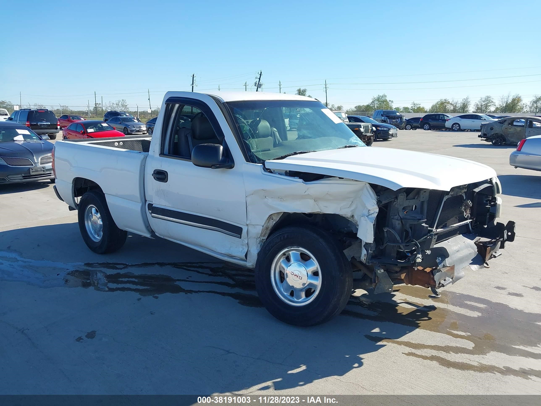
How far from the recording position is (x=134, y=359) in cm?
357

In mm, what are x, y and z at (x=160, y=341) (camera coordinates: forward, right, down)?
(3855, -950, 1192)

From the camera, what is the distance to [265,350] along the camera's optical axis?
3.67 m

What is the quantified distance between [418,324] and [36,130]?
89.6 ft

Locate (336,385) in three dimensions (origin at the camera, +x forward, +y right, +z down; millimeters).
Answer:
(3209, 475, 1304)

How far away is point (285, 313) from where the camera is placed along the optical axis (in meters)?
4.05

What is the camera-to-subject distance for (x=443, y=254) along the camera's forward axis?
373 centimetres

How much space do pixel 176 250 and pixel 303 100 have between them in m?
2.73

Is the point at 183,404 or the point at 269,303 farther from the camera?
the point at 269,303

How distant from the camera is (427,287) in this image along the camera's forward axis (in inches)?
143

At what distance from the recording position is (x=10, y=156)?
37.2 feet

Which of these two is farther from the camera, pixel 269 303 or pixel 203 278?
pixel 203 278

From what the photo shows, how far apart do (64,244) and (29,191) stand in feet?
17.8

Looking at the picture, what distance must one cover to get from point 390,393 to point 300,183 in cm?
175

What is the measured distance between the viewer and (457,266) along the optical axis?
12.6ft

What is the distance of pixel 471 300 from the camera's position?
4.66 metres

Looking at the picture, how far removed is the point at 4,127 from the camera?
12.6 meters

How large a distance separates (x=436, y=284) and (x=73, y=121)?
3738cm

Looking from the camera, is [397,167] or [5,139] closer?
[397,167]

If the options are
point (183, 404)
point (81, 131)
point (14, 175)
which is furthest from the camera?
point (81, 131)

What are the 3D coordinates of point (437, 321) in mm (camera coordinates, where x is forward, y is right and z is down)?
(4219, 1570, 1115)

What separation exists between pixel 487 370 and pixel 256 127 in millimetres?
2990

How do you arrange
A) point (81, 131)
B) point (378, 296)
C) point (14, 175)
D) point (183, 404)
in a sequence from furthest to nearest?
point (81, 131), point (14, 175), point (378, 296), point (183, 404)
